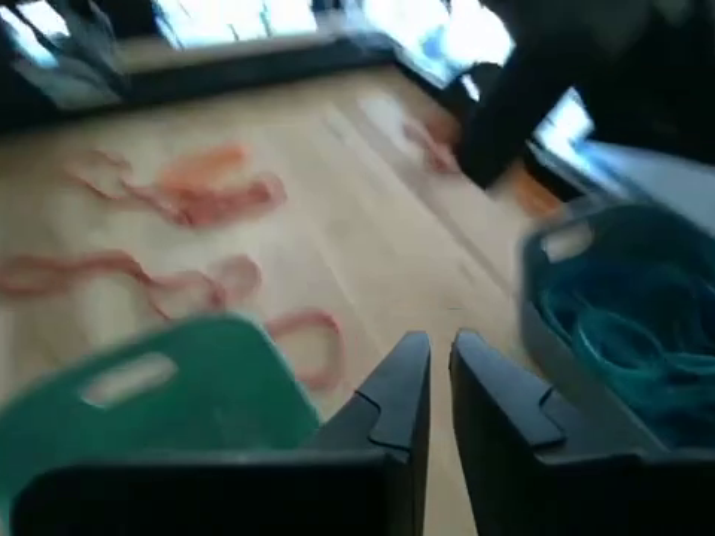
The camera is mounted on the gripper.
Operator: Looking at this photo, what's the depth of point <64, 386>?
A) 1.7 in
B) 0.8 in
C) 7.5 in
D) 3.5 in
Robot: C
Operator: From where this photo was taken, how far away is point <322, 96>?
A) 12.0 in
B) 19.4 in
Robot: B
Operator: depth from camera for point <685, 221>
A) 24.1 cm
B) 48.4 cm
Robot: A
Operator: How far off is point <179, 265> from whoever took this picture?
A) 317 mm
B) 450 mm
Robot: A
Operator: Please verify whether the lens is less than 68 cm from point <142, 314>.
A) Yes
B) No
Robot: A
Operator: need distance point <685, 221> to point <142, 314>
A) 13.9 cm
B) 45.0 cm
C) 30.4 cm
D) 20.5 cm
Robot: C
